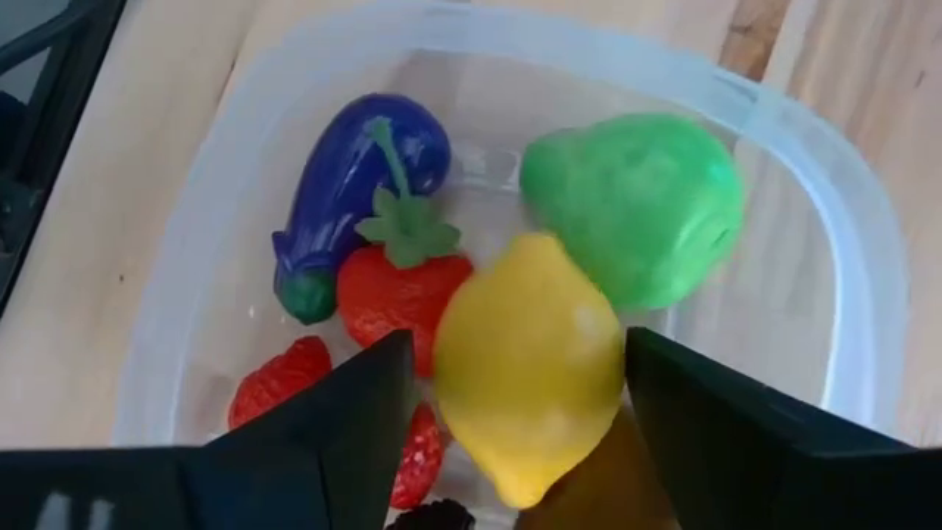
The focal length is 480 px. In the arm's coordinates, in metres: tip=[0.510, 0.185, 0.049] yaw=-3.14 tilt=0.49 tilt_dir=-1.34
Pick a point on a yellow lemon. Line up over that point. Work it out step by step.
Yellow lemon: at (532, 367)
Spot straight below the gripper: (526, 349)
Offset right in the picture ≈ 0.002 m
Offset up in the picture ≈ -0.002 m
Picture right, in the arm's axes = (cos(yaw), sin(yaw)) = (cos(-3.14), sin(-3.14)) = (-1.000, -0.002)
Picture up, in the arm's axes = (-sin(yaw), cos(yaw)) = (0.002, -1.000)
Move = offset right · picture right + offset up · picture up = 0.002 · (-1.000, -0.002) + (-0.002) · (0.002, -1.000) = (-0.002, 0.002) m
Target = tip + move = (0.510, 0.185) + (-0.002, 0.002) = (0.508, 0.187) m
Length of the move = √((-0.002)² + 0.002²) = 0.003 m
Already lined up (within 0.02 m)? 0.003 < 0.02, so yes
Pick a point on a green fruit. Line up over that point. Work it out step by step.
Green fruit: at (633, 199)
Spot straight below the gripper: (526, 349)
Offset right in the picture ≈ 0.024 m
Offset up in the picture ≈ 0.034 m
Picture right, in the arm's axes = (cos(yaw), sin(yaw)) = (cos(-3.14), sin(-3.14)) = (-1.000, -0.002)
Picture up, in the arm's axes = (-sin(yaw), cos(yaw)) = (0.002, -1.000)
Move = offset right · picture right + offset up · picture up = 0.024 · (-1.000, -0.002) + 0.034 · (0.002, -1.000) = (-0.024, -0.034) m
Target = tip + move = (0.510, 0.185) + (-0.024, -0.034) = (0.486, 0.151) m
Length of the move = √((-0.024)² + (-0.034)²) = 0.042 m
Already lined up (within 0.02 m)? 0.042 ≥ 0.02, so no
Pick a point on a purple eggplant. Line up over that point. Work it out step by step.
Purple eggplant: at (353, 175)
Spot straight below the gripper: (526, 349)
Offset right in the picture ≈ -0.044 m
Offset up in the picture ≈ 0.043 m
Picture right, in the arm's axes = (cos(yaw), sin(yaw)) = (cos(-3.14), sin(-3.14)) = (-1.000, -0.002)
Picture up, in the arm's axes = (-sin(yaw), cos(yaw)) = (0.002, -1.000)
Move = offset right · picture right + offset up · picture up = -0.044 · (-1.000, -0.002) + 0.043 · (0.002, -1.000) = (0.044, -0.043) m
Target = tip + move = (0.510, 0.185) + (0.044, -0.043) = (0.554, 0.142) m
Length of the move = √(0.044² + (-0.043)²) = 0.062 m
Already lined up (within 0.02 m)? 0.062 ≥ 0.02, so no
